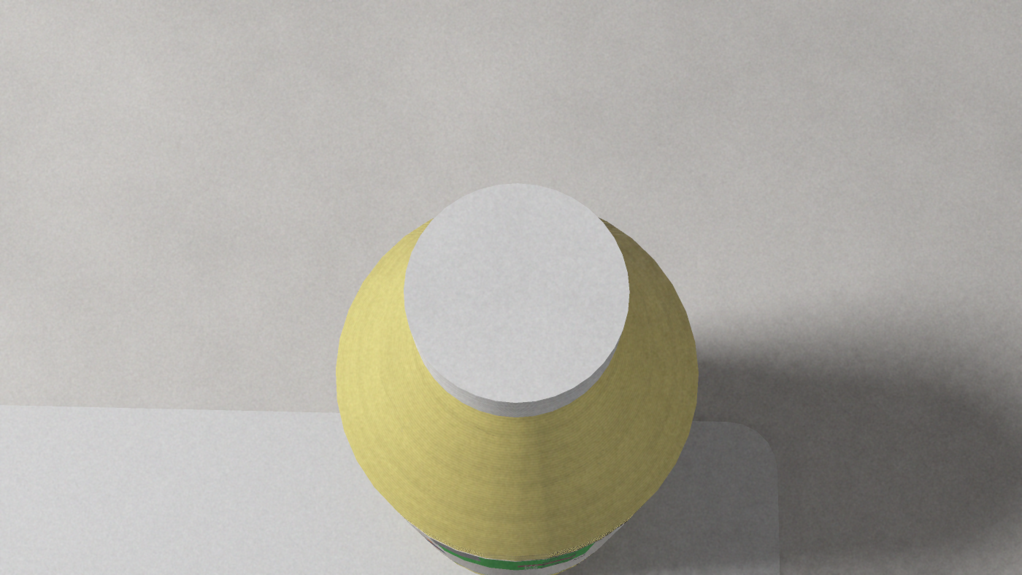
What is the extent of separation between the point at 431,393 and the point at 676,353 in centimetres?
4.7

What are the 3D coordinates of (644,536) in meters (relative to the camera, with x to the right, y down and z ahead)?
(0.036, 0.067, 0.368)

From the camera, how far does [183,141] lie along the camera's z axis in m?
0.40

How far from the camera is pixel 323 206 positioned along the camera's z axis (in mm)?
391

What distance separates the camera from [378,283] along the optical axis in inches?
9.24

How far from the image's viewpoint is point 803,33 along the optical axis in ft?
1.32

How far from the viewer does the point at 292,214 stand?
391 mm

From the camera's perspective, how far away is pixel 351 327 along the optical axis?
0.24 meters

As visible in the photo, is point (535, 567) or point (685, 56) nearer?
point (535, 567)

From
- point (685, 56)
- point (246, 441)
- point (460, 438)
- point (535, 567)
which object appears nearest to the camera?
point (460, 438)

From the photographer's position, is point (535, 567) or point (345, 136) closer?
point (535, 567)

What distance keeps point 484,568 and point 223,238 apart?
137 millimetres

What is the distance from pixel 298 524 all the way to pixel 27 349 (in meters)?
0.09

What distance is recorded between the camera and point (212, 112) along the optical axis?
0.40 metres

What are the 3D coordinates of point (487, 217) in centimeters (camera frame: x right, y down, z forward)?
(-0.3, -0.9, 18.5)

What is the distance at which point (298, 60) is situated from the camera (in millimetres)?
402

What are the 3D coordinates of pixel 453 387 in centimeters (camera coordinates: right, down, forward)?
(-0.8, 1.3, 18.4)

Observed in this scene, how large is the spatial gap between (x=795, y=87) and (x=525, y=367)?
0.797ft

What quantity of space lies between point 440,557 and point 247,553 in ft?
0.17

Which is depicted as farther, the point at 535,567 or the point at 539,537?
the point at 535,567

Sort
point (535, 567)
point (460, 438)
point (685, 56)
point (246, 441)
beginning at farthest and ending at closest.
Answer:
1. point (685, 56)
2. point (246, 441)
3. point (535, 567)
4. point (460, 438)

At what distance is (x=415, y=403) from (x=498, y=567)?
0.276 ft

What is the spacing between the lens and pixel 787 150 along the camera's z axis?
1.294ft
